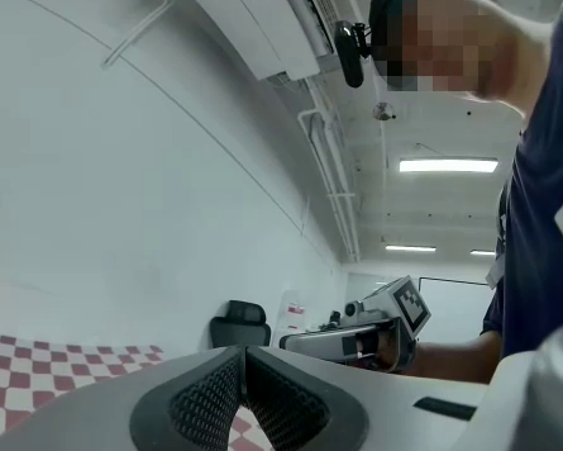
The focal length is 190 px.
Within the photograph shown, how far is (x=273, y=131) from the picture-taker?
6.468 feet

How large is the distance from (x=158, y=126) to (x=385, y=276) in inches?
215.81

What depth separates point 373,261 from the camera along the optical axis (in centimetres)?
503.7

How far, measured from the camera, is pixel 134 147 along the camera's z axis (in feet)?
2.379

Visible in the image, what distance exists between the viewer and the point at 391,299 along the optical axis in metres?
0.200

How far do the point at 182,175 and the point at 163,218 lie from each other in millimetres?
281

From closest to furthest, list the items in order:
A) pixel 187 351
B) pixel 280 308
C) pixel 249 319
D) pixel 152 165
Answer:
pixel 152 165
pixel 187 351
pixel 249 319
pixel 280 308

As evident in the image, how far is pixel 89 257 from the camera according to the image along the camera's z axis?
20.61 inches

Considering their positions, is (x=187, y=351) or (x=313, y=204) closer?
(x=187, y=351)

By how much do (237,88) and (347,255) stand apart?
479.3 centimetres

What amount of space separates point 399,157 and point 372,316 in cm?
340.4

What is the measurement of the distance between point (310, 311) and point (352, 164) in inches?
97.33

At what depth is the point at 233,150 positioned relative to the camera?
1383mm

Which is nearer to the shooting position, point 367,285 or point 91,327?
point 91,327

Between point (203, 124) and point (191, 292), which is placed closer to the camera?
point (191, 292)

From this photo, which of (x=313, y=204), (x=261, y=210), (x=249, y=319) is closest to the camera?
(x=249, y=319)

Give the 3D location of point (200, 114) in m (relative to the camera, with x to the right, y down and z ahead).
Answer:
(-0.494, -0.741, 1.100)

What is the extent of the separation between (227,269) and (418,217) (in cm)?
467.6

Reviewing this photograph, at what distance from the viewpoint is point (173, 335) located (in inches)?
33.65

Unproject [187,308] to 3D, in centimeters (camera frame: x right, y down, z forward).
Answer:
(-54.1, 48.7, 96.1)

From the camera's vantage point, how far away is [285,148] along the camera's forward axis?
86.16 inches

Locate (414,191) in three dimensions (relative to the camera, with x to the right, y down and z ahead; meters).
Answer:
(2.597, -0.691, 3.519)

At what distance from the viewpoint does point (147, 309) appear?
0.738 meters
